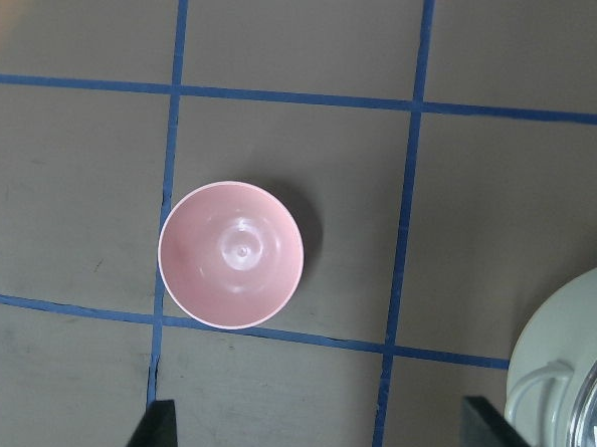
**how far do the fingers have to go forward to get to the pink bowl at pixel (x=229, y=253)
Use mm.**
310 millimeters

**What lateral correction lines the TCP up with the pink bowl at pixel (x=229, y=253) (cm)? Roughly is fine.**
left by 6 centimeters

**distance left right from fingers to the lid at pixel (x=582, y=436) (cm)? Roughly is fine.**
right by 20 centimeters

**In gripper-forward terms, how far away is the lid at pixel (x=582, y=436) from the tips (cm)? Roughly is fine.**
15 centimeters

